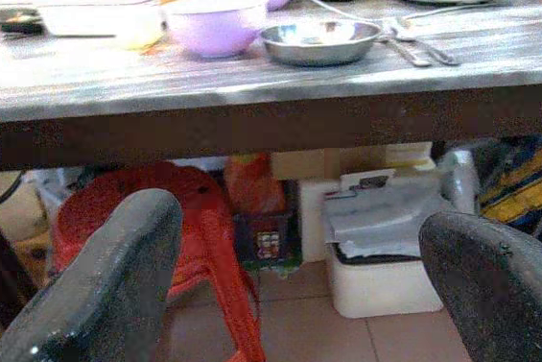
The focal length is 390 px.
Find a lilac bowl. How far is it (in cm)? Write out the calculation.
Location: (215, 26)
Endpoints: (168, 26), (264, 26)
Size in pixels = 264 − 168 = 96 px
Real size ≈ 12.5 cm
Depth = focal length × real size / size in pixels = 390 × 12.5 / 96 = 50.8 cm
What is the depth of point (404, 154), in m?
1.08
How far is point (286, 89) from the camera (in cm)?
41.5
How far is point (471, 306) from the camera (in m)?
0.08
